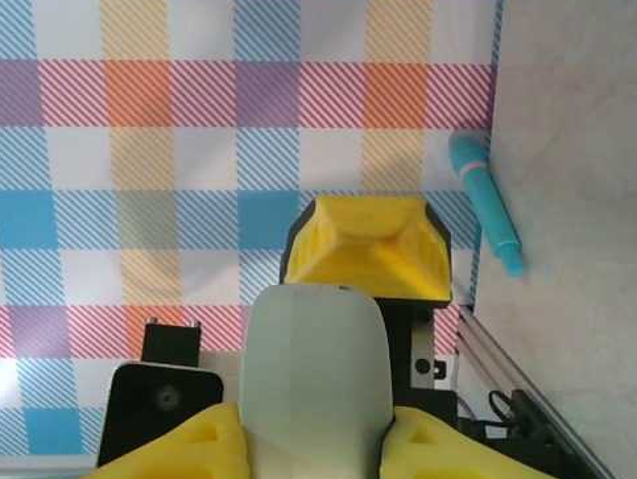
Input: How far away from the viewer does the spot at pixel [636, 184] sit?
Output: 399 mm.
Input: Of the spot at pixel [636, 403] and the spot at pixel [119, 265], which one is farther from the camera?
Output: The spot at pixel [119, 265].
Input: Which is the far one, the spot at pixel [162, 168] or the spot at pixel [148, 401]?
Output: The spot at pixel [162, 168].
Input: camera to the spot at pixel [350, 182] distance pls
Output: 741 mm.
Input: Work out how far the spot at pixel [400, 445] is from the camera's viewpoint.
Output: 77 mm.
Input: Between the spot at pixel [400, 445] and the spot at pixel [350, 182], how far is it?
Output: 674 mm.
